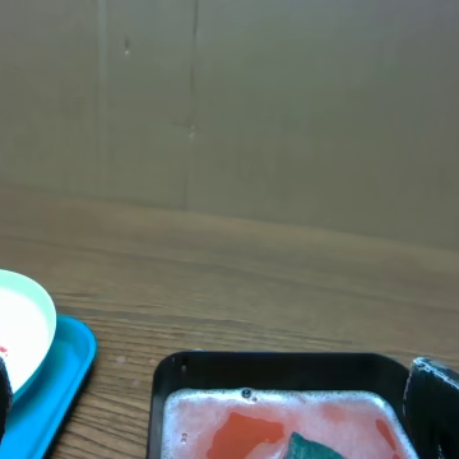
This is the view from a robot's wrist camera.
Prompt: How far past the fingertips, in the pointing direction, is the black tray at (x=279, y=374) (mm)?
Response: 168 mm.

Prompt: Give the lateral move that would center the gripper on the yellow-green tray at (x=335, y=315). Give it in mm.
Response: Yellow-green tray not found.

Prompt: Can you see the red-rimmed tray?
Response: No.

